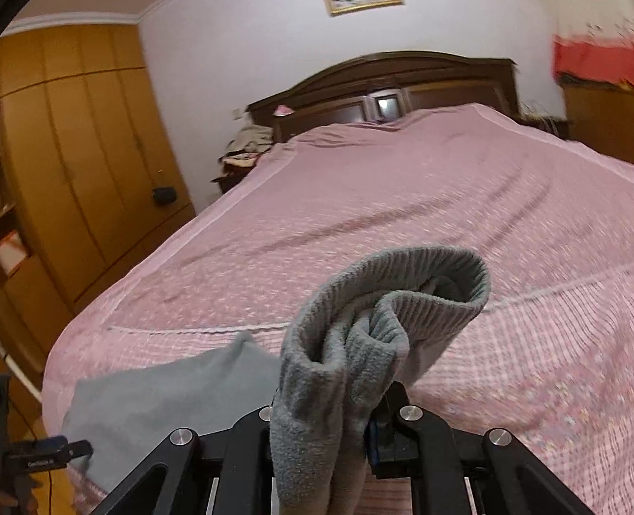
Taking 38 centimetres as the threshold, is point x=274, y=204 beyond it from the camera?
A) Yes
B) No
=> A
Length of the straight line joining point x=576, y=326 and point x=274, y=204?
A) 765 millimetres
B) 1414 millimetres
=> A
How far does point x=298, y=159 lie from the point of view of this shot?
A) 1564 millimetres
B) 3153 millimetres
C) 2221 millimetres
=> A
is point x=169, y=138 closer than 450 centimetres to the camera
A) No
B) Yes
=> B
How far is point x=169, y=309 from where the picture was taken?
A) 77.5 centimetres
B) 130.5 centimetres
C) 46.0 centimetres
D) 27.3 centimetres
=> C
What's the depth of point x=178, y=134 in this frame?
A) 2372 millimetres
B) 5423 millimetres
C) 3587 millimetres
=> A
